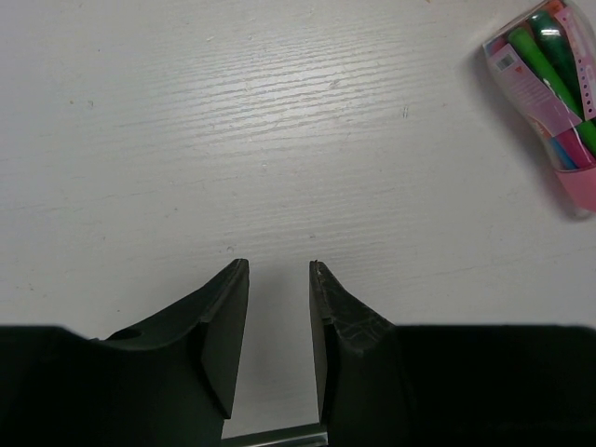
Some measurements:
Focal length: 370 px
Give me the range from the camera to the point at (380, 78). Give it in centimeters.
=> approx. 23.0 centimeters
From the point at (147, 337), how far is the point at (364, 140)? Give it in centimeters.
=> approx. 19.5 centimeters
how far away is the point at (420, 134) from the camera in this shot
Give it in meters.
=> approx. 0.235 meters
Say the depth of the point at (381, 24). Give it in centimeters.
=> approx. 22.6 centimeters
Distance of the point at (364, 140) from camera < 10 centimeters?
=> no
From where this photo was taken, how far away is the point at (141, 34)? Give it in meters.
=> approx. 0.221 meters
